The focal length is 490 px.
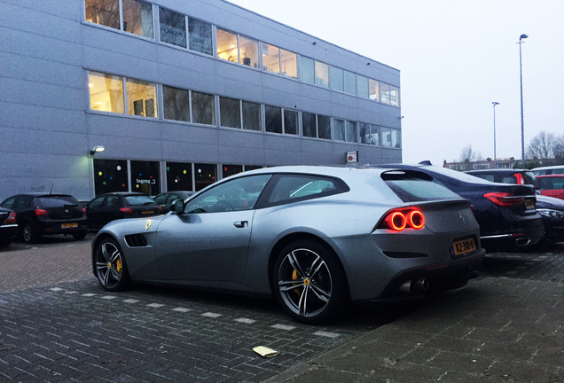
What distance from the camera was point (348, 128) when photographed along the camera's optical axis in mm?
34125

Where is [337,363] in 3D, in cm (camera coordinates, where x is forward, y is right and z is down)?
(312, 35, 110)

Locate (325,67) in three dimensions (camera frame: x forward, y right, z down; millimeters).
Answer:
(32188, 2900, -8173)

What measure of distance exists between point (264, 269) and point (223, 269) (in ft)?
1.78

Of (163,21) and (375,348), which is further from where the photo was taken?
(163,21)

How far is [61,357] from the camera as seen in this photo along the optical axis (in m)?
3.65

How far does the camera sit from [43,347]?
12.9ft

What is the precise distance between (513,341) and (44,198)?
13.3 metres

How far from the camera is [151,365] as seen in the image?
3428 mm

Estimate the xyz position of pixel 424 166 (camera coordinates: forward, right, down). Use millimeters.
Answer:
(7449, 2176, -386)

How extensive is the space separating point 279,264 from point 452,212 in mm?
1639

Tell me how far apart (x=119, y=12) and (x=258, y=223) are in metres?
18.9

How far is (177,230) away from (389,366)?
305 cm

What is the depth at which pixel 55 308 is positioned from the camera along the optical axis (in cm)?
531

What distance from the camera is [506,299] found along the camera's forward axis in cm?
462

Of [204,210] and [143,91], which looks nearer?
[204,210]

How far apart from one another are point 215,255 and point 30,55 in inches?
641

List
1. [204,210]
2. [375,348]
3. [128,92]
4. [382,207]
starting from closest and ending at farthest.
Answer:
1. [375,348]
2. [382,207]
3. [204,210]
4. [128,92]

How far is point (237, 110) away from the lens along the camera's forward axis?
2584cm

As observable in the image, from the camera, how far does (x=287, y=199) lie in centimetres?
467

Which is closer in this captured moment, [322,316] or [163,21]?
[322,316]

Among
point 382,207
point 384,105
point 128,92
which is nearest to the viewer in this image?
point 382,207

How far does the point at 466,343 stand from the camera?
3400 mm
